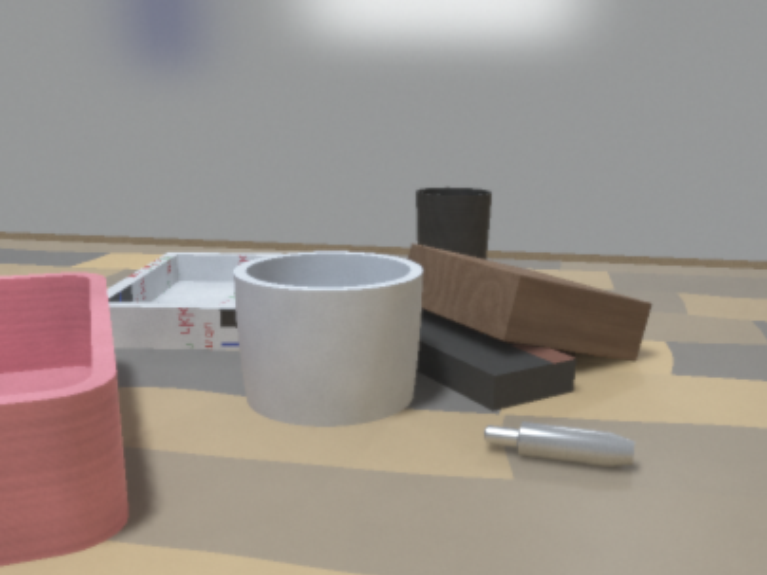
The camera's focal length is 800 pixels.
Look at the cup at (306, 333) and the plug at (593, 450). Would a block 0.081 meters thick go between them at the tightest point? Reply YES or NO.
NO.

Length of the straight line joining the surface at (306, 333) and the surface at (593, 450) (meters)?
0.093

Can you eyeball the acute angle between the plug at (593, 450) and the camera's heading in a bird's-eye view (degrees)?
72

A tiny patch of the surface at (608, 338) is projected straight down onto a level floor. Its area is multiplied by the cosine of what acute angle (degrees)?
90

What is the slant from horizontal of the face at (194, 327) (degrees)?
90

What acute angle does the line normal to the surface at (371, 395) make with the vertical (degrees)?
85

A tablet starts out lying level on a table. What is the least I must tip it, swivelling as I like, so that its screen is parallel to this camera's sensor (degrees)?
77

